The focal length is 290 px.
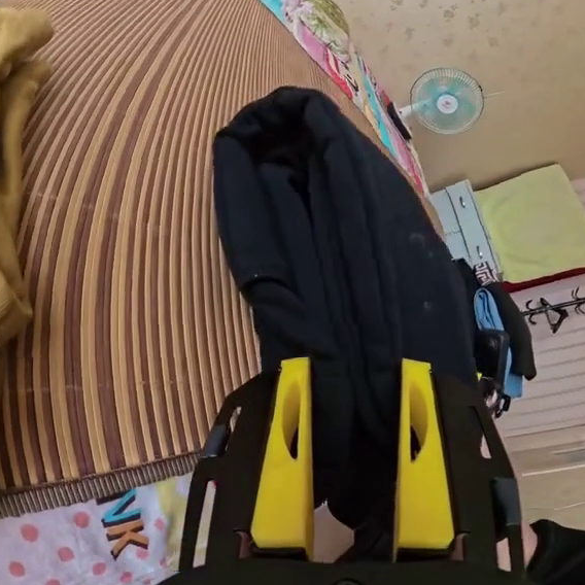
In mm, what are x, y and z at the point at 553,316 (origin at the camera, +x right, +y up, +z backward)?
(2290, -76, -1897)

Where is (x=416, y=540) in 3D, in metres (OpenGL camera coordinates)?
(0.026, -0.054, -0.044)

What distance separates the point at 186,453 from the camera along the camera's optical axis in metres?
0.164

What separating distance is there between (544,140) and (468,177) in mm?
778

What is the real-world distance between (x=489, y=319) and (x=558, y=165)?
253.7 cm

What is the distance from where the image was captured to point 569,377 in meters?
1.764

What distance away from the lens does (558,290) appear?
76.09 inches

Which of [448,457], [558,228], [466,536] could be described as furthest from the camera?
[558,228]

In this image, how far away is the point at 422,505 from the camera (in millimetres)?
52

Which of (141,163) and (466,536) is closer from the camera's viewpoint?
(466,536)

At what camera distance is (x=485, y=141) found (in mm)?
1855

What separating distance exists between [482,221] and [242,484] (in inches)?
107.16

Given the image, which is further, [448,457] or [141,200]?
[141,200]

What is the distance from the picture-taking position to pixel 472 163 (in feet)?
6.875

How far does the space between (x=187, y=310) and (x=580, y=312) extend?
3.061 metres

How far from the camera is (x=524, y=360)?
0.624 metres

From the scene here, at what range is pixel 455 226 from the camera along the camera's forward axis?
2288 mm

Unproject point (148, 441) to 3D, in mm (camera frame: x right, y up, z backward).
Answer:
(-90, -81, -149)

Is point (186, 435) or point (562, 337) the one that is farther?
point (562, 337)

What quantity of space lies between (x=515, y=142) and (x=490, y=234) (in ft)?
2.791

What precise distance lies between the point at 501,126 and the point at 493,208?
2.594 feet

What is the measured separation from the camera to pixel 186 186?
242 millimetres

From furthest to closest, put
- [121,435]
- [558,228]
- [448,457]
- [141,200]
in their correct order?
1. [558,228]
2. [141,200]
3. [121,435]
4. [448,457]
